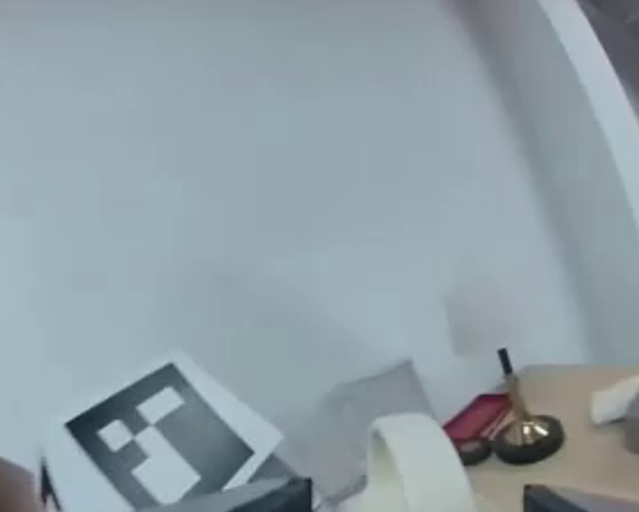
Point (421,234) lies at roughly 0.84 meters from the camera.
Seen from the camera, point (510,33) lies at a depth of 1.13 meters.
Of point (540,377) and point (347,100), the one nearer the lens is point (540,377).
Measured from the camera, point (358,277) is 0.75 meters away.
